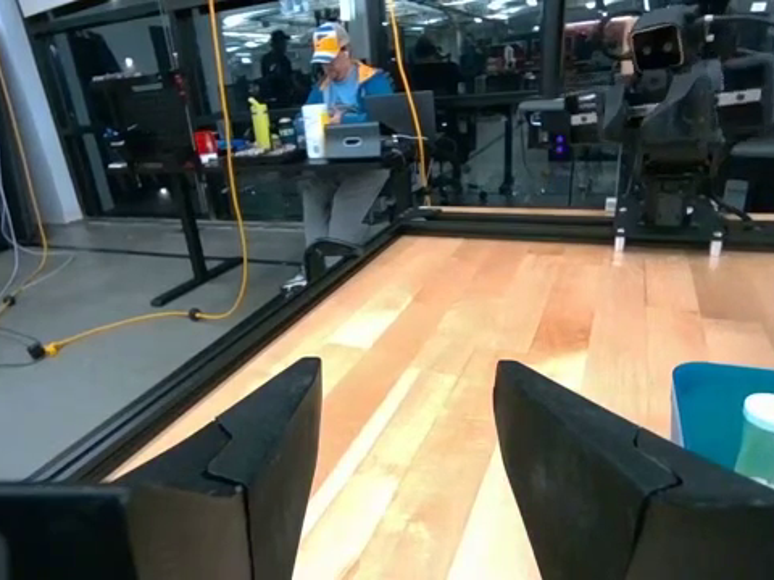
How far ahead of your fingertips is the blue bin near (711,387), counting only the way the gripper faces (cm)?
16.5 centimeters
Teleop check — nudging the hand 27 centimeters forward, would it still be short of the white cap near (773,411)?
Nope
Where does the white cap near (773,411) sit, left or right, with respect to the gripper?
Right
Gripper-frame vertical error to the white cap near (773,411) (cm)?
8.3 centimeters down
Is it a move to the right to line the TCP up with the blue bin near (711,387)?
Yep
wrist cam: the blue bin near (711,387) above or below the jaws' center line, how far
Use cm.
9.6 centimeters down
